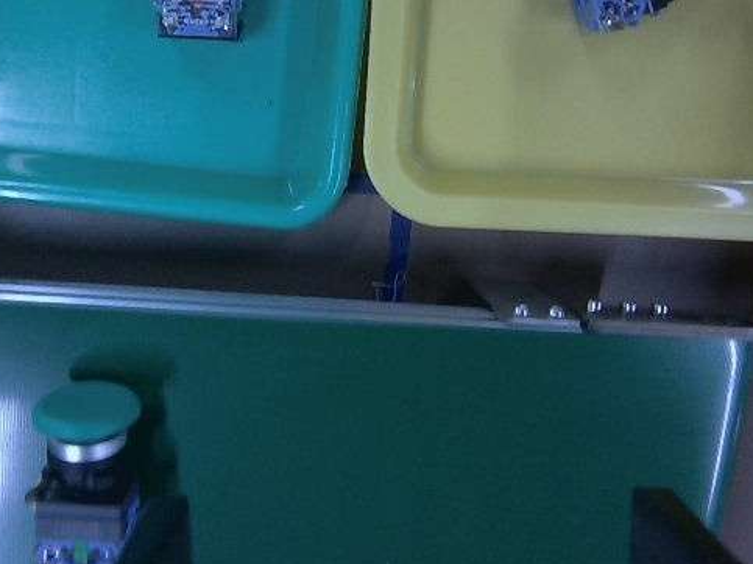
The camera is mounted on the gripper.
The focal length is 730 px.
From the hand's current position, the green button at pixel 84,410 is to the left.
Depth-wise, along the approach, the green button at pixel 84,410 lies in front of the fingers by 11 centimeters.
